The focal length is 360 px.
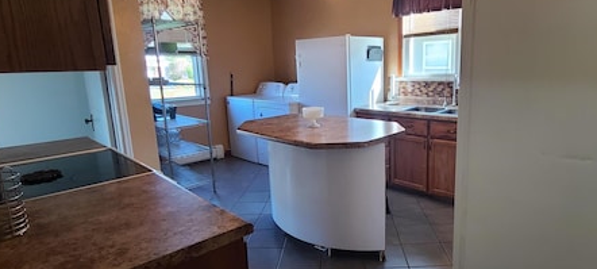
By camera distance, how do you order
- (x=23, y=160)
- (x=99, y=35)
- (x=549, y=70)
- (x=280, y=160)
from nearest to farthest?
(x=99, y=35) < (x=549, y=70) < (x=23, y=160) < (x=280, y=160)

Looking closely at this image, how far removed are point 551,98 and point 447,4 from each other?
2701 millimetres

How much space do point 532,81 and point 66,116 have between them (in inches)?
160

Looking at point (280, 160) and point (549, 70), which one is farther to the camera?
point (280, 160)

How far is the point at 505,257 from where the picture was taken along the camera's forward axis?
118 centimetres

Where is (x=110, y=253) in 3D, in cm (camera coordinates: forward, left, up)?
(101, 47, -30)

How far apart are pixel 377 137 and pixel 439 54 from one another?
2015mm

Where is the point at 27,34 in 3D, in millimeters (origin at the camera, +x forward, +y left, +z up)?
(709, 467, 176)

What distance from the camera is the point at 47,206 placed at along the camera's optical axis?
138 centimetres

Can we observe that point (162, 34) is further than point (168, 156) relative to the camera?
Yes

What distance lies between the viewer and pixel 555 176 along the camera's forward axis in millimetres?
1014

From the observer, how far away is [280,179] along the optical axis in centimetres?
271

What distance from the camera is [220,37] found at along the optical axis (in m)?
5.06

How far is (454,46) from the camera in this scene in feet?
11.4

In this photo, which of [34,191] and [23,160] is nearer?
[34,191]

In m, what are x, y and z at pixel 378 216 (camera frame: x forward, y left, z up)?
(2.33, -0.54, -0.54)

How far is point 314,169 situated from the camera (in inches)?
93.6

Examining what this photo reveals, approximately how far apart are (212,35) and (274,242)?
3210 mm

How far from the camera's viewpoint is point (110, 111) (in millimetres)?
2834

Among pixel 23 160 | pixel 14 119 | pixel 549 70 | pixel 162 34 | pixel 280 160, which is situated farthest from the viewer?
pixel 162 34

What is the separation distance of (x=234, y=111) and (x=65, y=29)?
4419 millimetres

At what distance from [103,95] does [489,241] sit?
2.70 metres

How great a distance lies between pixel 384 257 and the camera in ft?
7.87
